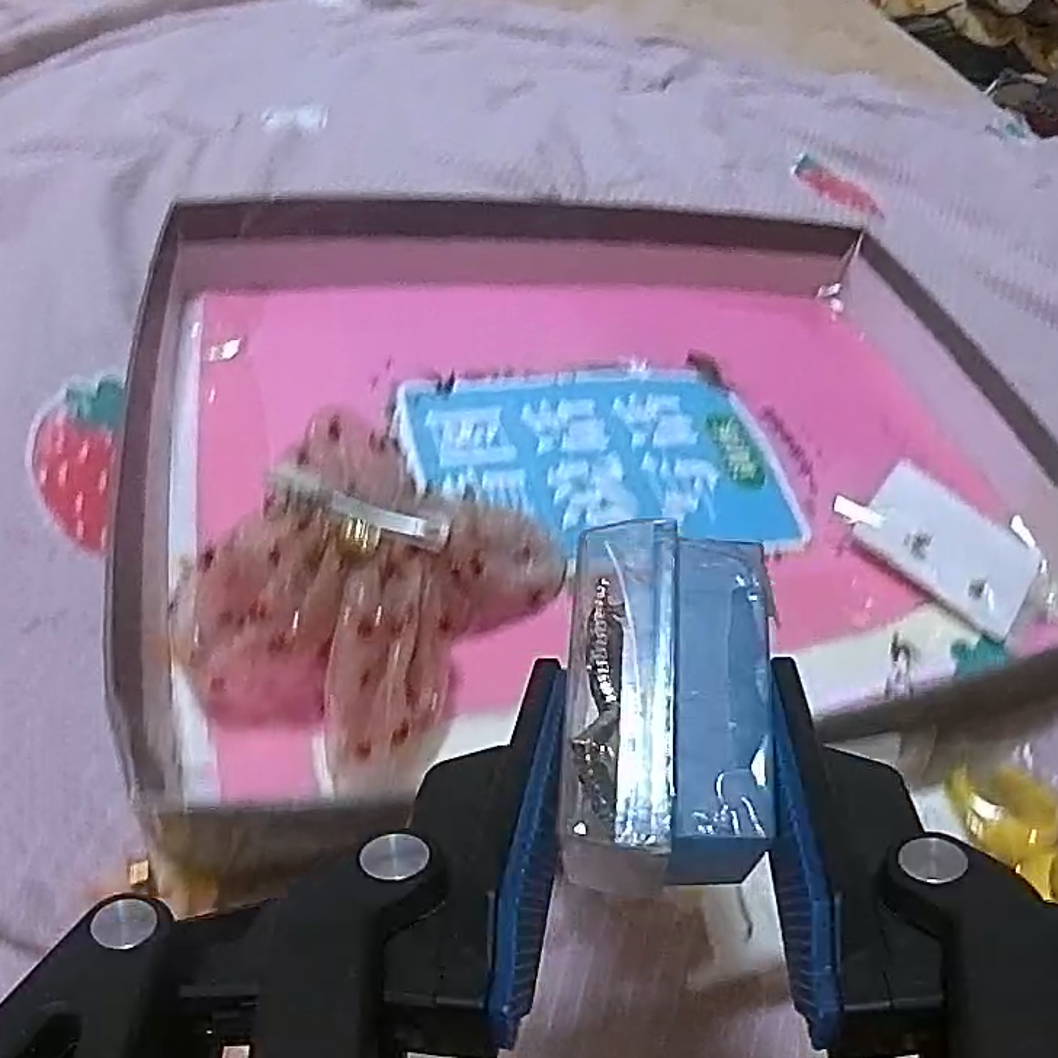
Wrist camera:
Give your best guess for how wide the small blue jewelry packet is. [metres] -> Roughly 0.025 m
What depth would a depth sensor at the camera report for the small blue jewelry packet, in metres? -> Roughly 0.109 m
